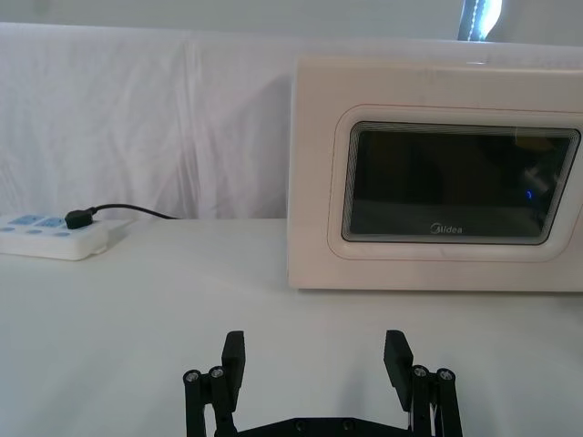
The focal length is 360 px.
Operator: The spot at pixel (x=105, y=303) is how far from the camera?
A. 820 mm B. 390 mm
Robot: B.
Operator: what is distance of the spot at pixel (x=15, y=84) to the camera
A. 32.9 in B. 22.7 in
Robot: B.
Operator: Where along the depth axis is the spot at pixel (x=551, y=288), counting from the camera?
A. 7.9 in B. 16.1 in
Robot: B.
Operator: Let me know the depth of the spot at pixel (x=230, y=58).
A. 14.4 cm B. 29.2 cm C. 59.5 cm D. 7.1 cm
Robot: C.
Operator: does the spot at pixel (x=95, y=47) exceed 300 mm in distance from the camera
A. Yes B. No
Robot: A.
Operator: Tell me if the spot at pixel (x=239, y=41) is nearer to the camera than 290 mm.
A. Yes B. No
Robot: B.
